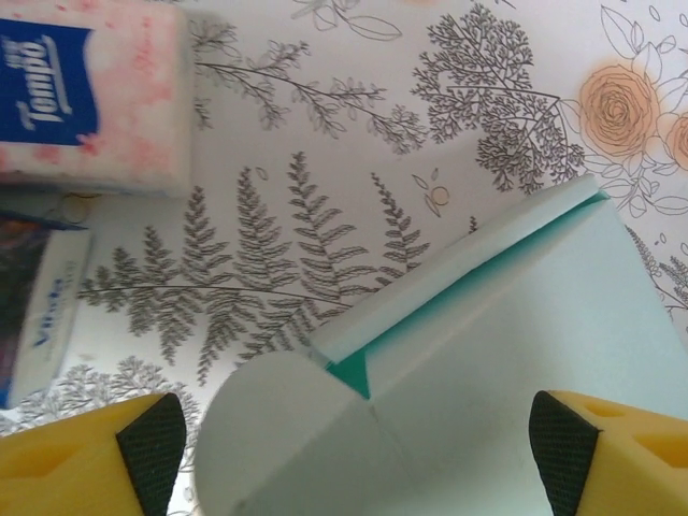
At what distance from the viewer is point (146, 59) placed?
11.6cm

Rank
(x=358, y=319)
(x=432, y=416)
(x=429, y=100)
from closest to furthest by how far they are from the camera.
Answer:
1. (x=432, y=416)
2. (x=358, y=319)
3. (x=429, y=100)

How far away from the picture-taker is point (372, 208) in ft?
0.517

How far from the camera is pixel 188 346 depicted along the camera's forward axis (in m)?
0.145

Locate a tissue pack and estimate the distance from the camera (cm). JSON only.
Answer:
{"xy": [91, 96], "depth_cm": 11.2}

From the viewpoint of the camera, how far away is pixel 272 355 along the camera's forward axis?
5.74 inches

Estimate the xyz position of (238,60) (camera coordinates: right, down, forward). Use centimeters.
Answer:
(-3.9, -7.0, 14.8)

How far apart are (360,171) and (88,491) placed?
124mm

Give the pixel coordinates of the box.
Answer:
[516, 343]

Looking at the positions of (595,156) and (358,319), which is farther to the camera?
(595,156)

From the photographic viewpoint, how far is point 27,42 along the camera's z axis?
109 millimetres

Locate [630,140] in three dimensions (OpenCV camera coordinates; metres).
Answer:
(0.123, -0.051, 0.180)

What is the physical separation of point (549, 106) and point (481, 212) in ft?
0.179

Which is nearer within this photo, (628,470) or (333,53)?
(628,470)

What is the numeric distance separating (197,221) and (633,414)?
0.433 feet

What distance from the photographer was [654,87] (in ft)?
0.598

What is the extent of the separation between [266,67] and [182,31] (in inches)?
1.33

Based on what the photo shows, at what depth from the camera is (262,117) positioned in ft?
0.491

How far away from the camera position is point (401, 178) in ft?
0.524
